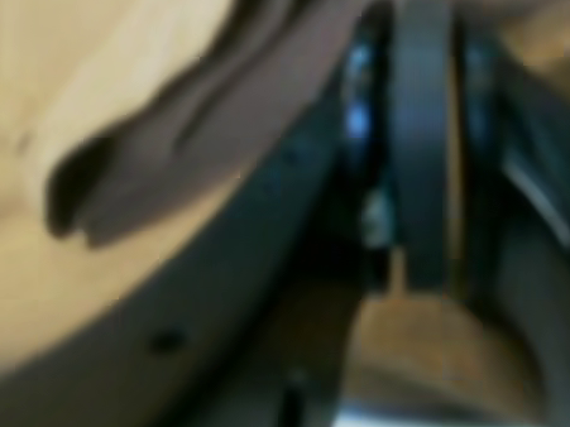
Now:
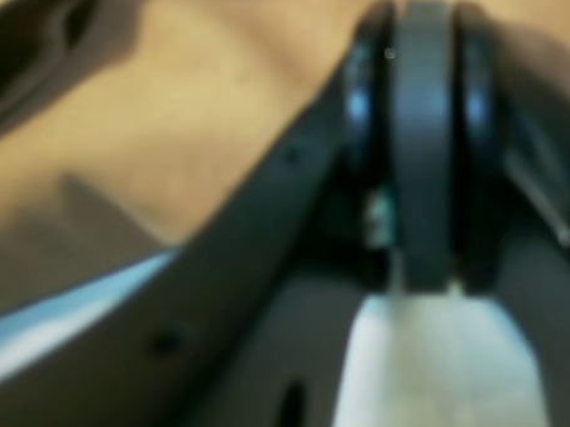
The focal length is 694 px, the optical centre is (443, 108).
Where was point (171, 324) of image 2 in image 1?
on the gripper
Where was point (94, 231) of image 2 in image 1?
out of view
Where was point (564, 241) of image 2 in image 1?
on the gripper
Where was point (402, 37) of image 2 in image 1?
on the gripper
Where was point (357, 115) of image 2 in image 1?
on the gripper
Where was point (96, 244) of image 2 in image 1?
out of view
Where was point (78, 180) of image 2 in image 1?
out of view
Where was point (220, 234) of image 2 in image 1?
on the gripper
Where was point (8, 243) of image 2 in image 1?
out of view
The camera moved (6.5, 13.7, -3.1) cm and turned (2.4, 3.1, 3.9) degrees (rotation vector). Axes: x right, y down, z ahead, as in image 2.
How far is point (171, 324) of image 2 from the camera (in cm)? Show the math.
Match in image 1: it moves with the camera, so can't triangulate
Depth by eye ≈ 6.0 cm
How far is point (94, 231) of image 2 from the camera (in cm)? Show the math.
Match in image 1: out of view, so can't triangulate
Depth by eye ≈ 15.3 cm
